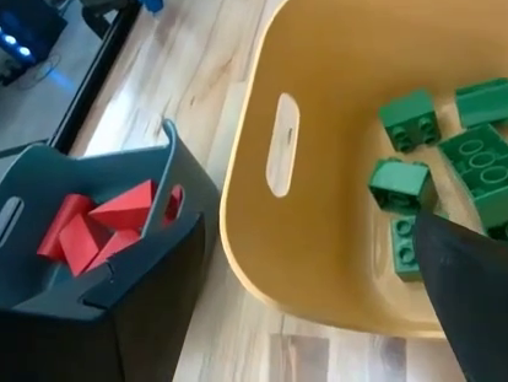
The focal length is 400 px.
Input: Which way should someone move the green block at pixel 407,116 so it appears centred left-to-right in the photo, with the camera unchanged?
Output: left
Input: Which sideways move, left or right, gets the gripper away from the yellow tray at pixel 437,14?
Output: left
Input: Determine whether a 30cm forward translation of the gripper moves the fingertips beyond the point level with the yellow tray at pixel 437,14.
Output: yes
